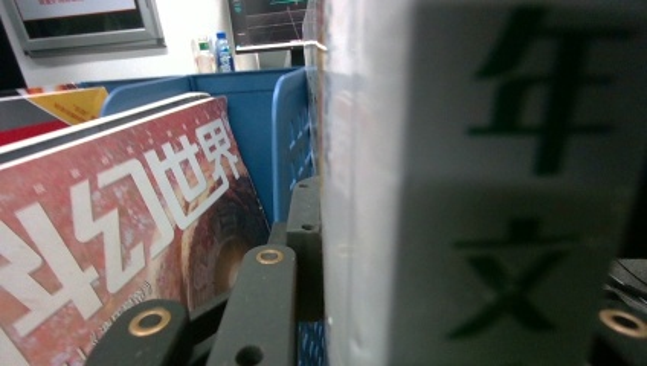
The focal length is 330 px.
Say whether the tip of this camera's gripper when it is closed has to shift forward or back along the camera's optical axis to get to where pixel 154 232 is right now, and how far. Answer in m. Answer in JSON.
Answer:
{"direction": "forward", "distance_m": 0.029}

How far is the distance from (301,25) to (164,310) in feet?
5.62

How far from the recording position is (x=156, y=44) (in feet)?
4.25

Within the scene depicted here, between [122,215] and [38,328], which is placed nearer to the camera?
[38,328]

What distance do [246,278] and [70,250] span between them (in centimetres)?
7.1

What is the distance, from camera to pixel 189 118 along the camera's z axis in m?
0.18

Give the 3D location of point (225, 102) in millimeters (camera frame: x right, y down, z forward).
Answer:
(-64, -54, 220)

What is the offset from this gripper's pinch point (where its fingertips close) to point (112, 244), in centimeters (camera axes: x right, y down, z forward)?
(-8.6, 1.4, 0.8)

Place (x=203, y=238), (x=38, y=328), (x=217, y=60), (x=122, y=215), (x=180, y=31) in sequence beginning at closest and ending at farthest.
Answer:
(x=38, y=328) → (x=122, y=215) → (x=203, y=238) → (x=180, y=31) → (x=217, y=60)

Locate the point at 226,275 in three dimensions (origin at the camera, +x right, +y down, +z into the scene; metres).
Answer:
(-0.054, 0.052, 0.187)

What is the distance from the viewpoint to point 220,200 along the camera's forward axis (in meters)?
0.20

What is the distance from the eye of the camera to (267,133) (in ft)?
0.75

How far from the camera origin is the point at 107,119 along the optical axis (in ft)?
0.47

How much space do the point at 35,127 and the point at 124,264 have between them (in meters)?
0.13

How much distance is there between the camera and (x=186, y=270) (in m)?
0.16

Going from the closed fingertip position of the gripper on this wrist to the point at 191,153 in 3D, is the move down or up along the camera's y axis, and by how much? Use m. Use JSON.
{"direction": "up", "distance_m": 0.025}

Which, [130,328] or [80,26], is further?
[80,26]

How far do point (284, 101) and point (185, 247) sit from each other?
0.274ft

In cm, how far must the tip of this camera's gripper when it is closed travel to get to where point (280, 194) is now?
3.7

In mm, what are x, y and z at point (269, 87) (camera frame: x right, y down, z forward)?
(-34, -63, 217)

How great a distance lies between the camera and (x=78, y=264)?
0.353ft

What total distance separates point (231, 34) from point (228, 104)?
157.8 centimetres

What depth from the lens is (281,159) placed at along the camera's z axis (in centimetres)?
14.2

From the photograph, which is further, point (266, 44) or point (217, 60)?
point (266, 44)

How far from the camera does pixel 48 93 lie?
204 mm

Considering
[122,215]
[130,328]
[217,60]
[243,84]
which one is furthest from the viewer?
[217,60]

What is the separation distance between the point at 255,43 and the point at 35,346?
1738 mm
